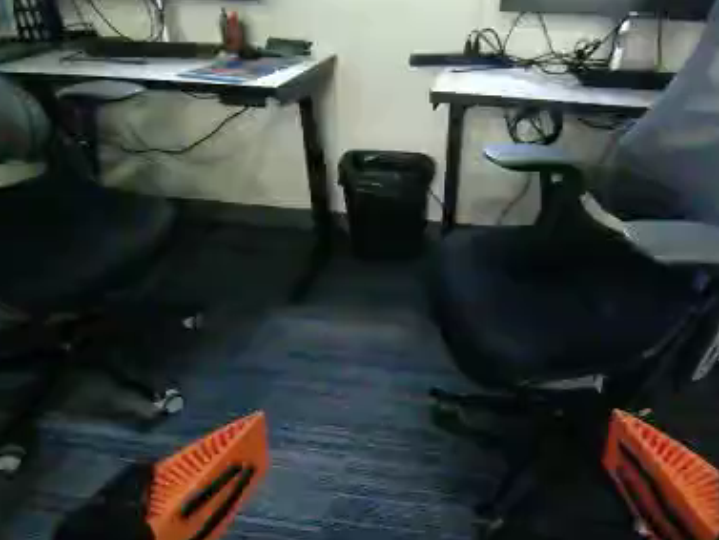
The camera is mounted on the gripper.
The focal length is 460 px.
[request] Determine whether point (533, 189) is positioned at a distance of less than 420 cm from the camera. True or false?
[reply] true
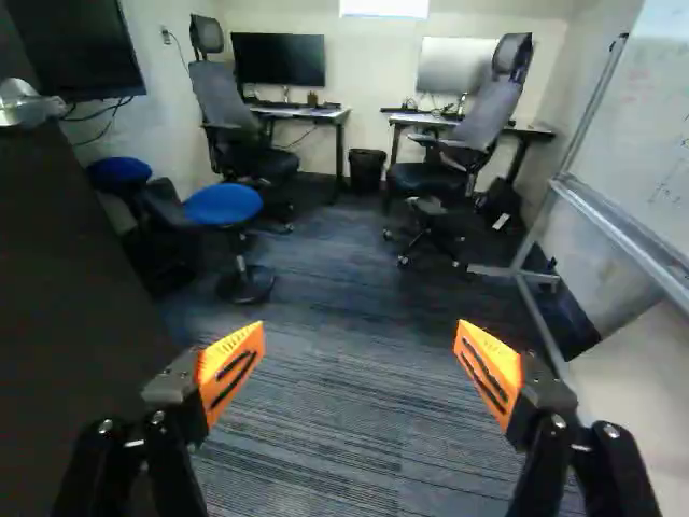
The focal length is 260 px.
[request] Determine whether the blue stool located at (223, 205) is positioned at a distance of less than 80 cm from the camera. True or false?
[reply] false
